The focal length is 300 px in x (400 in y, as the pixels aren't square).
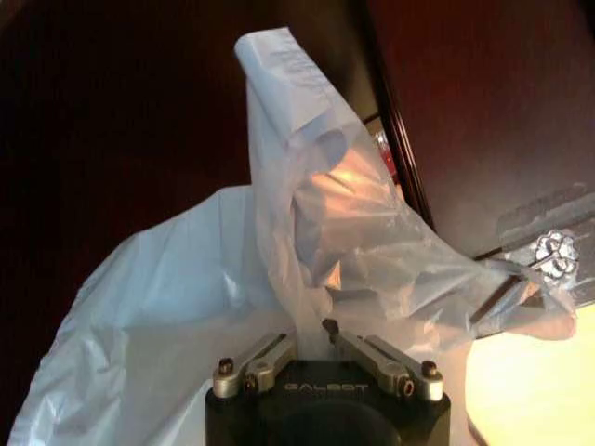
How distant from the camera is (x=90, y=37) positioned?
1.103 ft

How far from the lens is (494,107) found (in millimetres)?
228

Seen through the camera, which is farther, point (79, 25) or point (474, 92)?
point (79, 25)

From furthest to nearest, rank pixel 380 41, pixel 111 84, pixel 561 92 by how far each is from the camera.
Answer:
pixel 111 84 > pixel 380 41 > pixel 561 92

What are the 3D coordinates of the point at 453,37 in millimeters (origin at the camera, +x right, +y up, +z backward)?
(120, 113, -238)

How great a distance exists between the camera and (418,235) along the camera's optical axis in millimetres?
219

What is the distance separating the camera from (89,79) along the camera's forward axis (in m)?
0.340

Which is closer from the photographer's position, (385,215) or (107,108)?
(385,215)

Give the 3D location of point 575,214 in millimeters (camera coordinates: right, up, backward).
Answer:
(196, 7, -216)

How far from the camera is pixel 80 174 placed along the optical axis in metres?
0.351

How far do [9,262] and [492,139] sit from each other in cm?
54.4

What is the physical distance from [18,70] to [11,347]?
259 millimetres

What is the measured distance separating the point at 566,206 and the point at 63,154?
0.493 m

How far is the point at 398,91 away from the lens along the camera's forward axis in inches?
10.07

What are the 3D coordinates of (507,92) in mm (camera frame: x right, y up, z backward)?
(154, 76, -225)

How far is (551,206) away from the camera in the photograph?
0.718 feet

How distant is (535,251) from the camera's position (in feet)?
0.723

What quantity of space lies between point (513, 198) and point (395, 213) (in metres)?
0.091

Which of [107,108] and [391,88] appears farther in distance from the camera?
[107,108]

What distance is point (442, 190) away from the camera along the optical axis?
24.4 centimetres

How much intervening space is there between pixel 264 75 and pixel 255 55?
0.013 m

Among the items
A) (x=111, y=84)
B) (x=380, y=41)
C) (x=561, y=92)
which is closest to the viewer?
(x=561, y=92)

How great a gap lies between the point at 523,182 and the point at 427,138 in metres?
0.073
